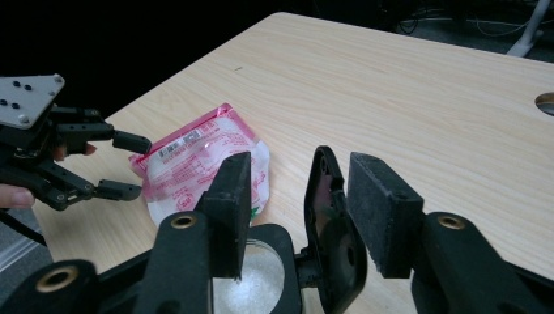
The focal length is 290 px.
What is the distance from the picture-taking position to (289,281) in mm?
177

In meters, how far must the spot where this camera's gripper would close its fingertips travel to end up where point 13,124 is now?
0.226

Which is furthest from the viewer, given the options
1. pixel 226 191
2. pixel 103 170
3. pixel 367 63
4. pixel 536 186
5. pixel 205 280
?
pixel 367 63

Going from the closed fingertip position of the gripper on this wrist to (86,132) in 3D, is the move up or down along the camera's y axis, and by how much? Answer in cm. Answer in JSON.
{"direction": "up", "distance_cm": 3.2}

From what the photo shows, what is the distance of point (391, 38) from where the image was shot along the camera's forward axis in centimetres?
49.6

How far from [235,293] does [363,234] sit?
140 millimetres

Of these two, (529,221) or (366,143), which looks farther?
(366,143)

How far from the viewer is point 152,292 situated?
49 millimetres

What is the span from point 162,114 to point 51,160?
0.737ft

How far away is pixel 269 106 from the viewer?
17.00 inches

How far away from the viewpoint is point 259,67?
0.511m

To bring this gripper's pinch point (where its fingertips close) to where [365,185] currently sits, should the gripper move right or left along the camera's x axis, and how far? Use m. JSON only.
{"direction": "right", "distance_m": 0.018}

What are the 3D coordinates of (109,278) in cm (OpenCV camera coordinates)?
(-3.7, 2.7, 6.2)

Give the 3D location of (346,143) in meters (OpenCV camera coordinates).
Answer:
(0.088, -0.017, 0.355)

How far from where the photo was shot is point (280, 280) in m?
0.193

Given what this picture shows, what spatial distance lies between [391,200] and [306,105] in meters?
0.357

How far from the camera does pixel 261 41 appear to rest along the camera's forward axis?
22.73 inches

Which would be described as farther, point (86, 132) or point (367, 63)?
point (367, 63)

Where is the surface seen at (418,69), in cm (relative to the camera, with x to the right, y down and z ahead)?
(21.3, -13.0, 42.3)

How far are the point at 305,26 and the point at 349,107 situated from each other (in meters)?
0.276

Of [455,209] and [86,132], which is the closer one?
[455,209]

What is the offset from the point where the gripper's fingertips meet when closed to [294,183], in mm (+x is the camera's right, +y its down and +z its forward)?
(12, 25, 216)

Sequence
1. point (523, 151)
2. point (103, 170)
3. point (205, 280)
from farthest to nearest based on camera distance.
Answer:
point (103, 170) > point (523, 151) > point (205, 280)

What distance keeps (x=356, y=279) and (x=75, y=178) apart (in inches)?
10.55

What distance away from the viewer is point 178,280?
0.052m

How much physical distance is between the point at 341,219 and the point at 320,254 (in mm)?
66

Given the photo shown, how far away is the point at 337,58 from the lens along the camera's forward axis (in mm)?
485
